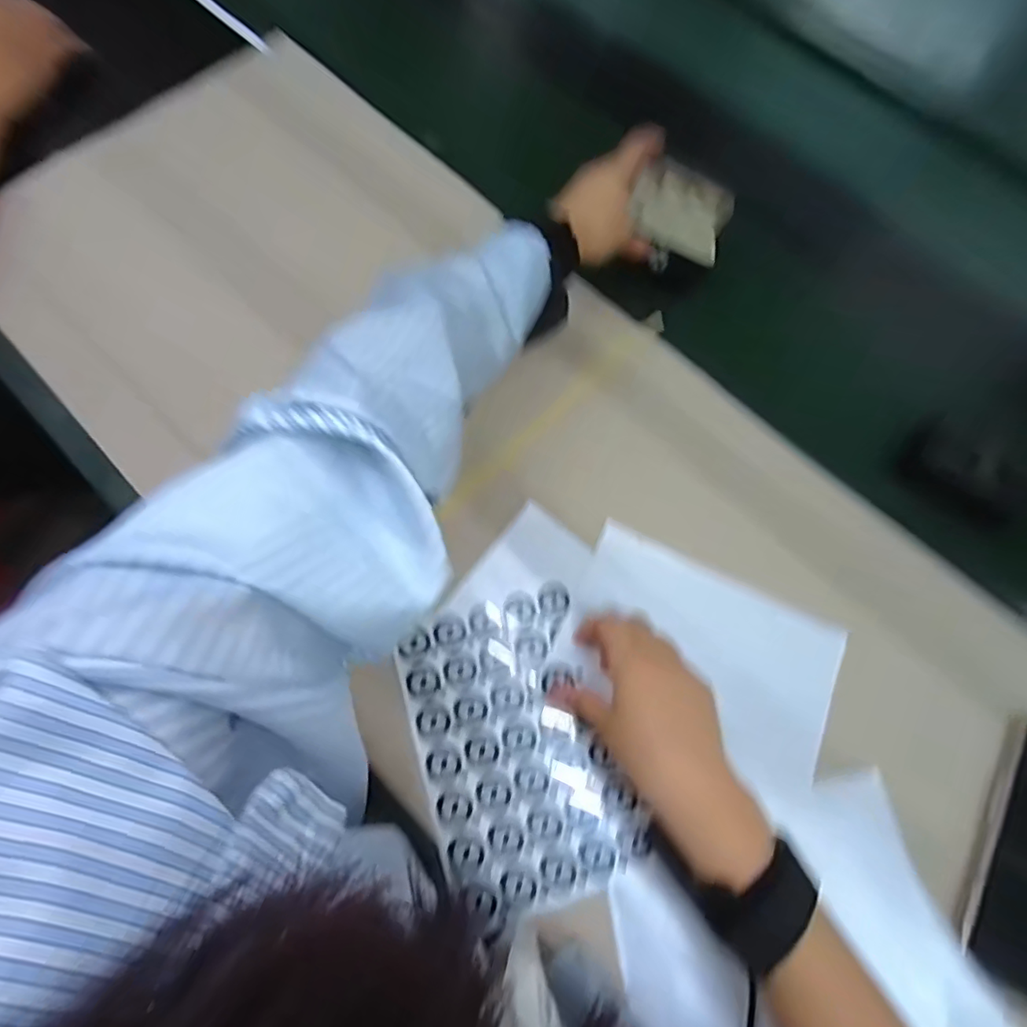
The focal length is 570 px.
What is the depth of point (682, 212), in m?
0.46
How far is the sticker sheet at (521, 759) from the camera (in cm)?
35.7
